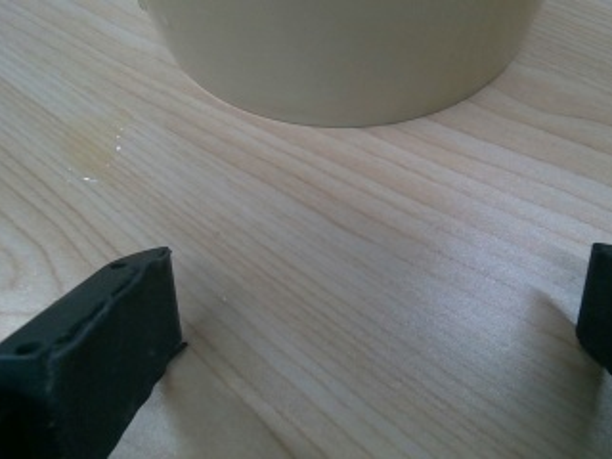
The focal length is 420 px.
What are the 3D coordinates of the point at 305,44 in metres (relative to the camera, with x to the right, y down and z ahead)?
(0.000, -0.044, 0.099)

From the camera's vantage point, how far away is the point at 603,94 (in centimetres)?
12.3

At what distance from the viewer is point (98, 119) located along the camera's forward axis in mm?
132

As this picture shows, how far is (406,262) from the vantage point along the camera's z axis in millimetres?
103

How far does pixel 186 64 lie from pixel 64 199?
53 millimetres

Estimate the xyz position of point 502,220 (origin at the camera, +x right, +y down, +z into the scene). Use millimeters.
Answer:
(52, -2, 106)

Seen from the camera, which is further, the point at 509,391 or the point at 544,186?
the point at 544,186

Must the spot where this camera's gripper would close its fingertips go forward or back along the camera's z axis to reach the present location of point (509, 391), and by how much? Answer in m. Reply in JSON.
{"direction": "back", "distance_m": 0.024}

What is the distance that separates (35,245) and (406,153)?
0.336ft

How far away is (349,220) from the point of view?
110 millimetres

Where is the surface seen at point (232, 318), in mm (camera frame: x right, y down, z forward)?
(-17, 21, 100)

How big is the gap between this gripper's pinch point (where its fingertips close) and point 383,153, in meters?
0.03

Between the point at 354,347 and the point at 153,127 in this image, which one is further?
the point at 153,127

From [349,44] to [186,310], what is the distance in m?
0.07

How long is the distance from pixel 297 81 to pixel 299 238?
0.136 feet

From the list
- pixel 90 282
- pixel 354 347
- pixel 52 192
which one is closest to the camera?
pixel 90 282

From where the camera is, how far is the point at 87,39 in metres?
0.15

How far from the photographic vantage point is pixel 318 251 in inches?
4.19

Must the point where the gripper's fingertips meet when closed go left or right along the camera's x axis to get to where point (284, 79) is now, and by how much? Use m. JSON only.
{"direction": "left", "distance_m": 0.024}

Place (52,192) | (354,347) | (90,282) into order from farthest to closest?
(52,192)
(354,347)
(90,282)

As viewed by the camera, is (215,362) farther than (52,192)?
No

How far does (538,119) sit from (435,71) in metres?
0.04

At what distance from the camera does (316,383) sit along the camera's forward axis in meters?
0.09

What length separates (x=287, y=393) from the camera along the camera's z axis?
0.301 ft

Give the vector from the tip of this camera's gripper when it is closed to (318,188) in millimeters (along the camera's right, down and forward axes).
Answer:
(-15, -18, 4)

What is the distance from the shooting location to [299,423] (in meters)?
0.09
